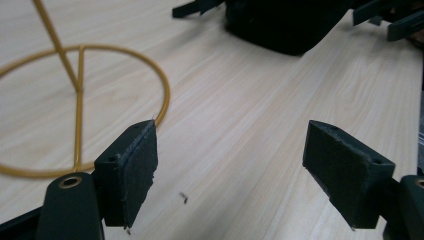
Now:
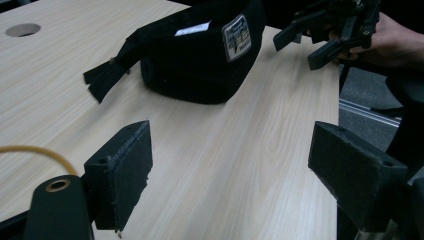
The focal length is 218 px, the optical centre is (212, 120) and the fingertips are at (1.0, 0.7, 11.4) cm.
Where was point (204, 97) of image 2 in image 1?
[282, 46]
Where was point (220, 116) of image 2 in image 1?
[296, 65]
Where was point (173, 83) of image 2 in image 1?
[256, 26]
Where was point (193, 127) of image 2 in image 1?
[269, 68]
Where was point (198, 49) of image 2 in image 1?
out of view
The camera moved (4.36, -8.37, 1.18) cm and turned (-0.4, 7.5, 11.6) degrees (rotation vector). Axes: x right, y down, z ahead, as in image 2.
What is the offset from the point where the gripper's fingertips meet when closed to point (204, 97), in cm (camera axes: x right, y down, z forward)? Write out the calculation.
In image 1: (282, 46)
Lens distortion: small
With the camera's turn undone = (282, 46) rotated by (0.4, -7.5, -11.6) degrees = (236, 37)
Parallax in y = 37 - 97 = -60 px
Pixels from centre = 37 - 120 = -83 px
Depth = (focal length * move down - pixels from centre * move ahead) / parallax = (218 * (-8.37) - (-83) * 1.18) / (-60) = (-1824.66 - (-97.94)) / (-60) = -1726.72 / (-60) = 28.8 cm
Right of the camera = (x - centre x) * depth / focal length = (204 - 212) * 28.8 / 218 = -1.1 cm
Down from the camera = (y - centre y) * depth / focal length = (97 - 120) * 28.8 / 218 = -3.0 cm
Offset = (right, down, depth) - fingertips = (-1.1, -3.0, 28.8) - (1.0, 0.7, 11.4) = (-2.1, -3.7, 17.4) cm
Is that point where the fingertips would close? no
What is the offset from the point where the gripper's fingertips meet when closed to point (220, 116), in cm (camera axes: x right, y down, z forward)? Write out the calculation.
In image 1: (296, 65)
Lens distortion: small
With the camera's turn undone = (296, 65) rotated by (0.4, -7.5, -11.6) degrees = (253, 53)
Parallax in y = 53 - 116 = -63 px
Pixels from centre = 53 - 120 = -67 px
Depth = (focal length * move down - pixels from centre * move ahead) / parallax = (218 * (-8.37) - (-67) * 1.18) / (-63) = (-1824.66 - (-79.06)) / (-63) = -1745.6 / (-63) = 27.7 cm
Right of the camera = (x - centre x) * depth / focal length = (220 - 212) * 27.7 / 218 = 1.0 cm
Down from the camera = (y - centre y) * depth / focal length = (116 - 120) * 27.7 / 218 = -0.5 cm
Offset = (right, down, depth) - fingertips = (1.0, -0.5, 27.7) - (1.0, 0.7, 11.4) = (0.0, -1.2, 16.3) cm
Is that point where the fingertips would close? no
